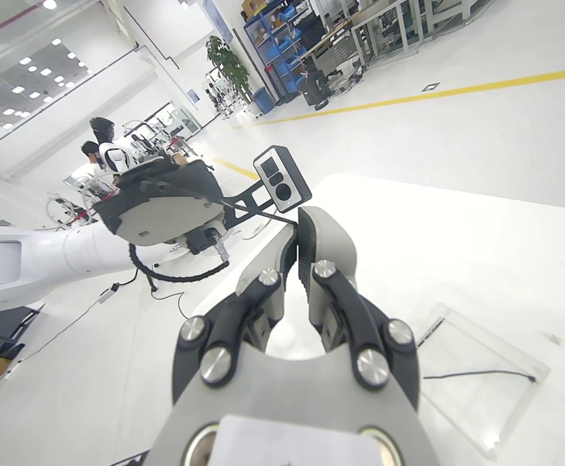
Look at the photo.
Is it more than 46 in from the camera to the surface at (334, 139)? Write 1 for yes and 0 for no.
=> 1
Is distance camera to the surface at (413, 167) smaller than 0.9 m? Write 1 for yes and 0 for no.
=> 0
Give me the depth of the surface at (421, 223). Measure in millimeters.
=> 365 mm
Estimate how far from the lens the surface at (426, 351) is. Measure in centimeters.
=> 25.7 cm
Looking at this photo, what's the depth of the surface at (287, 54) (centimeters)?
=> 387.2 cm
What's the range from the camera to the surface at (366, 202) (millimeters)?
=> 476 mm
